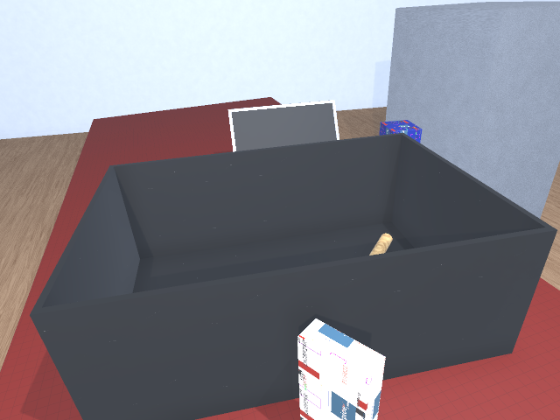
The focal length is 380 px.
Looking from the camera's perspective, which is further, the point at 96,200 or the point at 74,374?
the point at 96,200

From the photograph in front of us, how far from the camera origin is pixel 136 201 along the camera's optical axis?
755 millimetres

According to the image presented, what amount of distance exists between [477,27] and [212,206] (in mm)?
1306

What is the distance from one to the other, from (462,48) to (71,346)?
168.4 cm

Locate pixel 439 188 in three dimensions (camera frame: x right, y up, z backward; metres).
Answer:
(0.290, 0.039, -0.683)

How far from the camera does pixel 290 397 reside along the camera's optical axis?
1.697 ft

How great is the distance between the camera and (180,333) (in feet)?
1.392

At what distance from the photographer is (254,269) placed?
767 mm

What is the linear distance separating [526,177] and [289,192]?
1.482 metres

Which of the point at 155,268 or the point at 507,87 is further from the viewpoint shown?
the point at 507,87

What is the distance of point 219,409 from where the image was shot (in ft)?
1.640

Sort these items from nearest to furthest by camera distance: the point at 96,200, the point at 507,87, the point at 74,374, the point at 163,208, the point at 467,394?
1. the point at 74,374
2. the point at 467,394
3. the point at 96,200
4. the point at 163,208
5. the point at 507,87

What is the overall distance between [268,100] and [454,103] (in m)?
0.936

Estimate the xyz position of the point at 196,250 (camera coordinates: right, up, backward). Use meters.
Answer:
(-0.186, -0.090, -0.836)

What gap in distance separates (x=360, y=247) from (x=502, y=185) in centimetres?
126.6

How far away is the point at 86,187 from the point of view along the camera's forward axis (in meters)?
1.167

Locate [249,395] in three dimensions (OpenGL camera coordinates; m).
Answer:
(-0.040, -0.245, -0.498)

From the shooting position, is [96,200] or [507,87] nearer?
[96,200]

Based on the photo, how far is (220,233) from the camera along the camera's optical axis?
826mm

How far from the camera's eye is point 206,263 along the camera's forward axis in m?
0.793

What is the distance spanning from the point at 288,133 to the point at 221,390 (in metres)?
0.845

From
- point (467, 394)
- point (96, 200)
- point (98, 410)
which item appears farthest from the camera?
point (96, 200)

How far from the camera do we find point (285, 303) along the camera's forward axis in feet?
1.419
